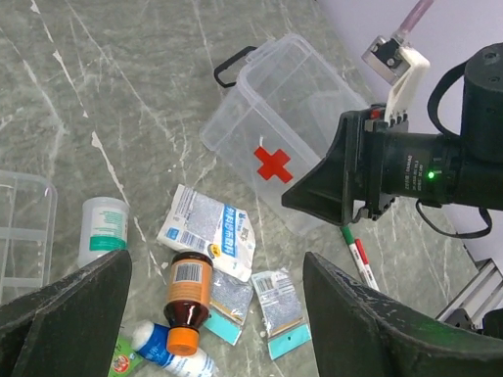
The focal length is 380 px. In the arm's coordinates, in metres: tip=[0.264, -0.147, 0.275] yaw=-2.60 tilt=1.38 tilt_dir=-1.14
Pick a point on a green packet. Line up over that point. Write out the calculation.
Green packet: pixel (126, 358)
Going straight down, the gripper lands at: (96, 349)
Offset right in the picture: about 0.023 m
Offset up in the picture: about -0.009 m
Picture right, in the arm's axes = (cos(yaw), sin(yaw)) = (cos(-2.60), sin(-2.60)) = (-0.857, -0.516)
Picture up, in the arm's axes = (-sin(yaw), cos(yaw)) = (0.516, -0.857)
Move = offset right * picture right + offset up * picture up = 0.023 * (-0.857, -0.516) + (-0.009) * (0.516, -0.857) = (-0.024, -0.004) m
Goal = tip + move = (0.264, -0.147) + (-0.024, -0.004) = (0.240, -0.151) m
Length of the move = sqrt((-0.024)^2 + (-0.004)^2) = 0.024 m
Lined up already (within 0.02 m)? 0.024 >= 0.02, so no
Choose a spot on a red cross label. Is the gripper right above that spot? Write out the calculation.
Red cross label: pixel (274, 163)
Going straight down, the gripper lands at: (96, 349)
Offset right in the picture: about 0.160 m
Offset up in the picture: about 0.219 m
Picture right, in the arm's axes = (cos(yaw), sin(yaw)) = (cos(-2.60), sin(-2.60)) = (-0.857, -0.516)
Picture up, in the arm's axes = (-sin(yaw), cos(yaw)) = (0.516, -0.857)
Move = offset right * picture right + offset up * picture up = 0.160 * (-0.857, -0.516) + 0.219 * (0.516, -0.857) = (-0.024, -0.270) m
Goal = tip + move = (0.264, -0.147) + (-0.024, -0.270) = (0.240, -0.417) m
Length of the move = sqrt((-0.024)^2 + (-0.270)^2) = 0.271 m
Lined up (within 0.02 m)? 0.271 >= 0.02, so no
